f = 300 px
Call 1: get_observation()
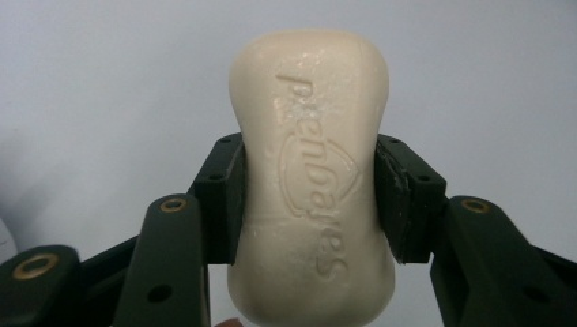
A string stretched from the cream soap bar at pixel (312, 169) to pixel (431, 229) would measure 3.6 centimetres.
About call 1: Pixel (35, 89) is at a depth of 20.9 centimetres.
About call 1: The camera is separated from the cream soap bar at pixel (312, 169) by 8.9 centimetres.
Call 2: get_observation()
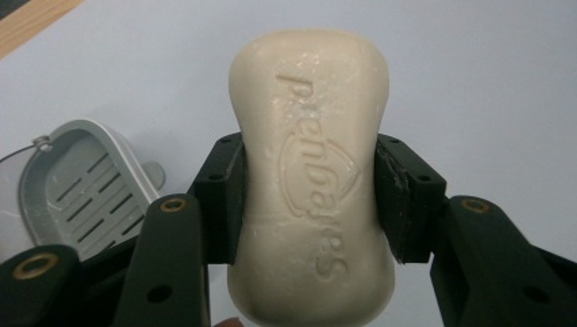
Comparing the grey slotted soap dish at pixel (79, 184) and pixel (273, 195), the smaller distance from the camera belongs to pixel (273, 195).
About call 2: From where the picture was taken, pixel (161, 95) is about 23.9 centimetres away.
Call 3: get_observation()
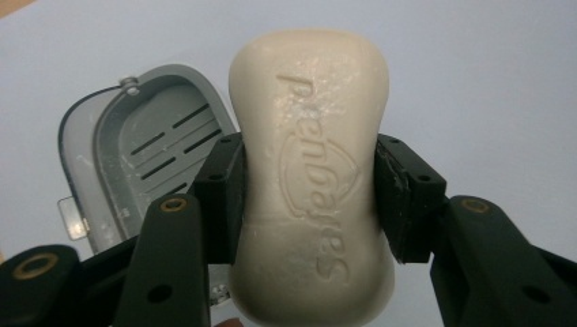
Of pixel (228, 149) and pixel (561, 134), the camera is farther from pixel (561, 134).
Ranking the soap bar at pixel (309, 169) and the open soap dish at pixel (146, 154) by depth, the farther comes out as the open soap dish.
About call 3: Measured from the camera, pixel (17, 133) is 19.4 centimetres away.
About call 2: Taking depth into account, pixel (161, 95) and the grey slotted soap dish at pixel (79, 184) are 9.0 centimetres apart.
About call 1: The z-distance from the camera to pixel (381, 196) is 9.3 centimetres.
